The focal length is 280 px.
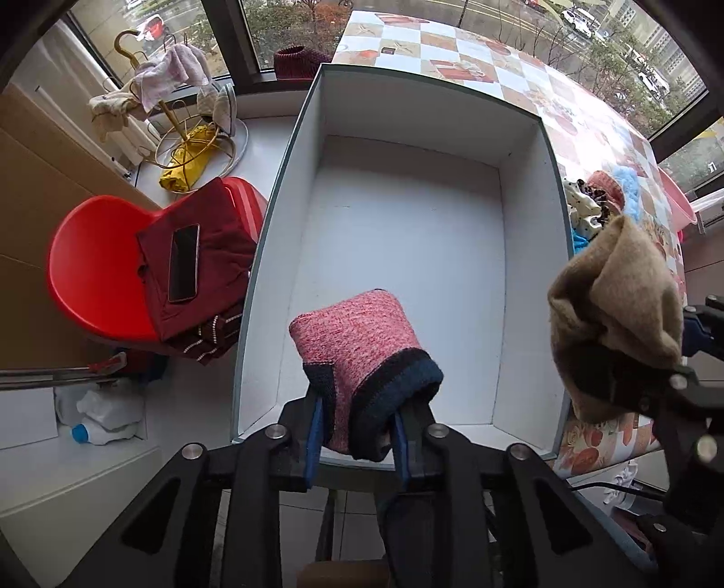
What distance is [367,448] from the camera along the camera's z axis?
9.1cm

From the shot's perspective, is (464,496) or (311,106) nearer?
(464,496)

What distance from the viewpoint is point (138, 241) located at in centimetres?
46.4

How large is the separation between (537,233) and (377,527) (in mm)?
942

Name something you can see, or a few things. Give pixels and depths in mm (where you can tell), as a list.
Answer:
- beige sock [620,289]
- dark blue cuff [400,385]: 88 mm
- red chair [90,271]
- phone [183,262]: 481 mm
- white open box [407,226]: 246 mm

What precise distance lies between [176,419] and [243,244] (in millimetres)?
681

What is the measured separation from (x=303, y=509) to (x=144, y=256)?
2.742 ft

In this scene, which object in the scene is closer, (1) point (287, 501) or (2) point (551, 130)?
(2) point (551, 130)

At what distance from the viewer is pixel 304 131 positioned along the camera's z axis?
0.170m

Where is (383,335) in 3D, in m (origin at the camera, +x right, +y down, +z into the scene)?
(0.010, 0.010, 0.100)

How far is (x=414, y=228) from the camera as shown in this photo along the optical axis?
246mm

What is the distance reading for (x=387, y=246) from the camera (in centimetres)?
24.3

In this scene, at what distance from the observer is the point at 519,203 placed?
0.222 metres

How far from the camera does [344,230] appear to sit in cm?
24.4

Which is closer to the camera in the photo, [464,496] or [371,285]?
[464,496]

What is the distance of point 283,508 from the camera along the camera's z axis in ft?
2.298

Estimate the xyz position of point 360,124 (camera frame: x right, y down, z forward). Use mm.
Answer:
(6, -186, 236)
